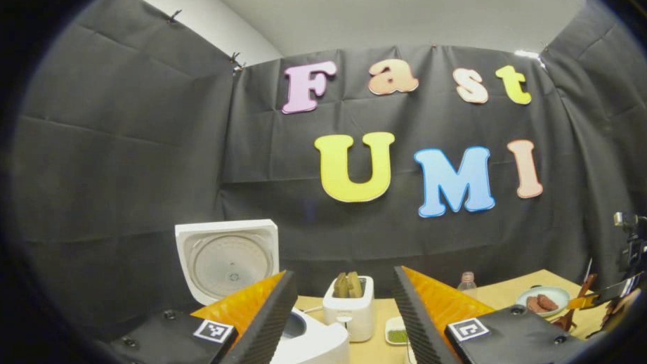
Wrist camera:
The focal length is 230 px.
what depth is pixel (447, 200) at 83.3 cm.
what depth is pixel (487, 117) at 82.4 cm.
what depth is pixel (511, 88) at 79.1 cm.
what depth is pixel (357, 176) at 97.2 cm.
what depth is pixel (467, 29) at 155.2 cm.
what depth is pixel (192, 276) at 44.7 cm.
